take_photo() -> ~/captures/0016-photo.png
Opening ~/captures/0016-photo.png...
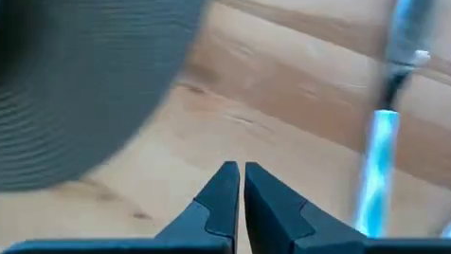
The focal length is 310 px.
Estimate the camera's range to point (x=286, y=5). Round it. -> The distance between the lens and point (x=286, y=5) is 15 cm.
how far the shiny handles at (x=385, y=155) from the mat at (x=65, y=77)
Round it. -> The shiny handles at (x=385, y=155) and the mat at (x=65, y=77) are 18 cm apart.
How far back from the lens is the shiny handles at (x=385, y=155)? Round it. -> Measured from the camera, the shiny handles at (x=385, y=155) are 15 cm away.
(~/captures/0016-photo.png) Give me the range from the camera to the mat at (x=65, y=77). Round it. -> The photo places the mat at (x=65, y=77) at a depth of 18 cm.
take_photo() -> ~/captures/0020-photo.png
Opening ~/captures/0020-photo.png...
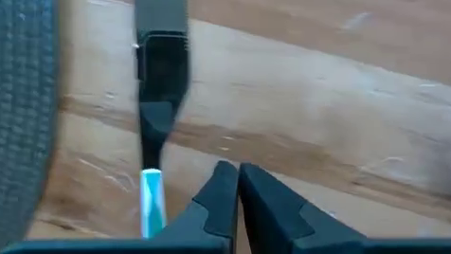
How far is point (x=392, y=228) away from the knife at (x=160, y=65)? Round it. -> Taking depth into account, point (x=392, y=228) and the knife at (x=160, y=65) are 10 cm apart.
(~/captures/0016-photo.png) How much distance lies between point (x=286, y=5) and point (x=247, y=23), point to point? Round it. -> The direct distance between point (x=286, y=5) and point (x=247, y=23) works out to 2 cm.
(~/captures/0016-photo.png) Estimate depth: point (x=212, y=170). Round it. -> The camera depth at point (x=212, y=170) is 17 cm.
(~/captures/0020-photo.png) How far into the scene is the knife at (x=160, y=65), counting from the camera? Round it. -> The camera depth at the knife at (x=160, y=65) is 10 cm.
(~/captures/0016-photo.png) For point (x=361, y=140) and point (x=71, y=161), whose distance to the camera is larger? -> Comparing point (x=71, y=161) and point (x=361, y=140), the more distant object is point (x=71, y=161).
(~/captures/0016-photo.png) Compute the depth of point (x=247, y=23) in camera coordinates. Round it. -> The estimated depth of point (x=247, y=23) from the camera is 15 cm.
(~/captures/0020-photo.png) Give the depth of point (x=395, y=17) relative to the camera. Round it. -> Seen from the camera, point (x=395, y=17) lies at a depth of 10 cm.
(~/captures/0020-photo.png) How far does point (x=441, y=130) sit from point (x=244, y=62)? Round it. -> distance from point (x=244, y=62) to point (x=441, y=130) is roughly 7 cm
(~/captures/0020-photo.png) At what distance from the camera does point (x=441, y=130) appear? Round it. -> Point (x=441, y=130) appears at a camera distance of 10 cm.
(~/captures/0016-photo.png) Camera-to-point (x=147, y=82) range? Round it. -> The depth of point (x=147, y=82) is 17 cm.
